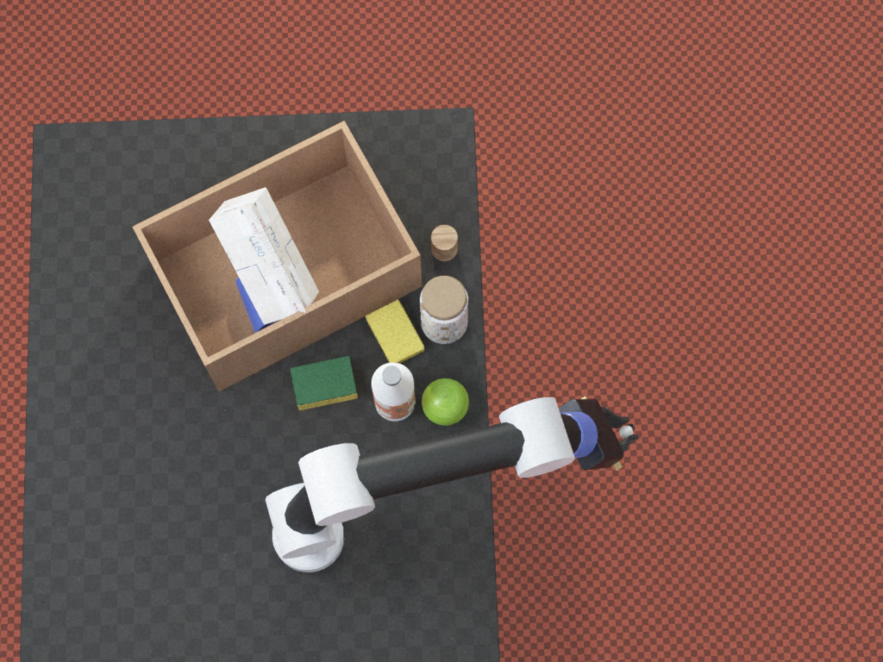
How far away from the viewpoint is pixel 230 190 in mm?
2856

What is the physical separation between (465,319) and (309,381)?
0.273 meters

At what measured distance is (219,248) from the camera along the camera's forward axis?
297.9cm

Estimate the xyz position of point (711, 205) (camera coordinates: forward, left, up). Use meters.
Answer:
(3.917, -0.598, 0.278)

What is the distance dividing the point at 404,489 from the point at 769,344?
1528mm

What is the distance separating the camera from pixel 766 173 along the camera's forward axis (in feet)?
12.914

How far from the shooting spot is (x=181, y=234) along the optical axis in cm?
291.8

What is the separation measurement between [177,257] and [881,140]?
1.759 metres

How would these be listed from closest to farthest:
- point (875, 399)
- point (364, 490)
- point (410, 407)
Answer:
point (364, 490) → point (410, 407) → point (875, 399)

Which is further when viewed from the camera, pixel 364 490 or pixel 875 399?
pixel 875 399

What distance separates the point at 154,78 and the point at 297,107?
1.087 feet

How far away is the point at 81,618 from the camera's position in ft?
9.238

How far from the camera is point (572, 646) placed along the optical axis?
3657mm

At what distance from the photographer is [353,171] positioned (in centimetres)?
298.0

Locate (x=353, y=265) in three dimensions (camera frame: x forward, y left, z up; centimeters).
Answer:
(297.0, 14.8, 11.1)

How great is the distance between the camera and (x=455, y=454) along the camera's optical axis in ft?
8.278

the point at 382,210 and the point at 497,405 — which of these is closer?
the point at 382,210

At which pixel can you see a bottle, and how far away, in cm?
(393, 391), 276.2 cm

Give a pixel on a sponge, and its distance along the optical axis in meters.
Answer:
(323, 383), 2.877 meters
